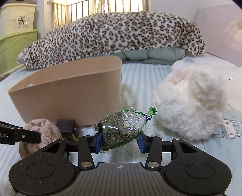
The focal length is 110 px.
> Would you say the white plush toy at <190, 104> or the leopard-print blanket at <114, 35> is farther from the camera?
The leopard-print blanket, by depth.
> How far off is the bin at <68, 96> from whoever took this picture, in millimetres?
I'd say 185 mm.
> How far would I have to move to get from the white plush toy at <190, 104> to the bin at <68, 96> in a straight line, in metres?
It comes to 0.214 m.
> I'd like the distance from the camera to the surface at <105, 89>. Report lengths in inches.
It's roughly 7.5 in from the lens.
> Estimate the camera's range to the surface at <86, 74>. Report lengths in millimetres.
I'd say 168 mm.
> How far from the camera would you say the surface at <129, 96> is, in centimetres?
33.3 cm from the camera.
